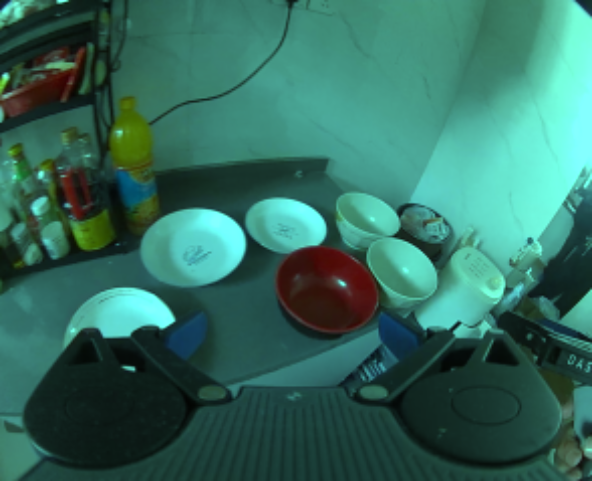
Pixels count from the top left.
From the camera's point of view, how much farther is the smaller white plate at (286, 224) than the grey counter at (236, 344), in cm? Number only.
21.3
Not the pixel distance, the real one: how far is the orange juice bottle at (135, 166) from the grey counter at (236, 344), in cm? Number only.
35.7
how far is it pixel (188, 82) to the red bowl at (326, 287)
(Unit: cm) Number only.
53.2
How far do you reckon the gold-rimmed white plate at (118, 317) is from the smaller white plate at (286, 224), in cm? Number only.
40.8
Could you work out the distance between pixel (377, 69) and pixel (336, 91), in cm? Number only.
15.7
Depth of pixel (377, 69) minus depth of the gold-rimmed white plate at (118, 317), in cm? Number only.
28.3
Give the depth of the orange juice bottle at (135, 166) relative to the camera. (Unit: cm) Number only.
42.0
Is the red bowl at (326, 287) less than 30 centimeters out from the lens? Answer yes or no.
No
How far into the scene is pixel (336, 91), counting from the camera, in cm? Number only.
67.9
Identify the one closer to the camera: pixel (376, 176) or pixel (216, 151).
pixel (216, 151)
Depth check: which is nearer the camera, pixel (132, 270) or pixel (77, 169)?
pixel (77, 169)
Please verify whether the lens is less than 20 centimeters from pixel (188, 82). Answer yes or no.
No
